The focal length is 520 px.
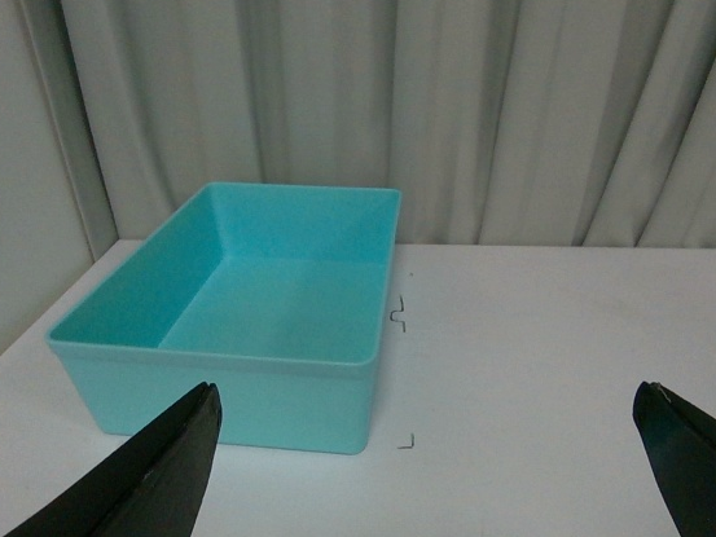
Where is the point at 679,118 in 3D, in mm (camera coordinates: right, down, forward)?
(364, -170, 573)

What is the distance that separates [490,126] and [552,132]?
2.76 inches

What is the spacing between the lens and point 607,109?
0.571 m

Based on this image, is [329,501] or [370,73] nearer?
[329,501]

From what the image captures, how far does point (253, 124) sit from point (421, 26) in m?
0.211

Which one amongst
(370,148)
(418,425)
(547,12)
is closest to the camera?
(418,425)

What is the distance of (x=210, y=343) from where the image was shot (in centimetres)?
51.8

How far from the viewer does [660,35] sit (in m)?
0.523

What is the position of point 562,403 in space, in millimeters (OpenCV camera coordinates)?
(180, 119, 447)

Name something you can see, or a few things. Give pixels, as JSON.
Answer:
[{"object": "teal bin", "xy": [225, 401]}]

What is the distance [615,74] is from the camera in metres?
0.551

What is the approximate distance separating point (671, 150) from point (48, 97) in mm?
699

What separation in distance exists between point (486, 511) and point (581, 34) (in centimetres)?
46.6

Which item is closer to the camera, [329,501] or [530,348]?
[329,501]

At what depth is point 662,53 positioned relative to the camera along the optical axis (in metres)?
0.524

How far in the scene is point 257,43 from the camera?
55.8 cm

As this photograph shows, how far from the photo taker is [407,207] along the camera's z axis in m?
0.636

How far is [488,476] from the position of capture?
1.250ft
